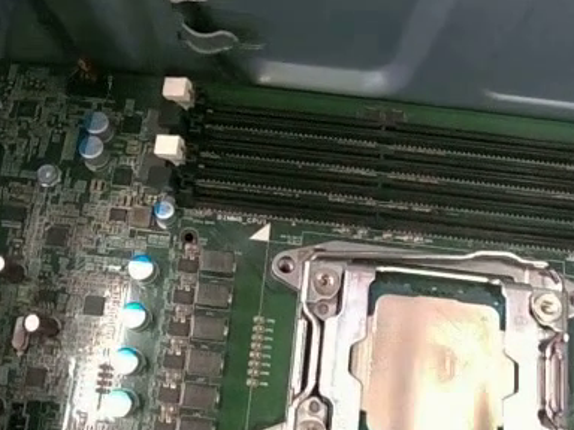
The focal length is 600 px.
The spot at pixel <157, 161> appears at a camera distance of 19.9cm.
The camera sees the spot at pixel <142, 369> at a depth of 17.7cm.
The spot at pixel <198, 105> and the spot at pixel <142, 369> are 8.7cm apart.
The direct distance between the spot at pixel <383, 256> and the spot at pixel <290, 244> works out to 3.0cm.
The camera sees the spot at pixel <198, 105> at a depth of 19.7cm.
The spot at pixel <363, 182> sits 19.7cm from the camera.
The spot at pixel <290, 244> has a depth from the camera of 19.2cm.
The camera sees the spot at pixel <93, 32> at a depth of 18.8cm.
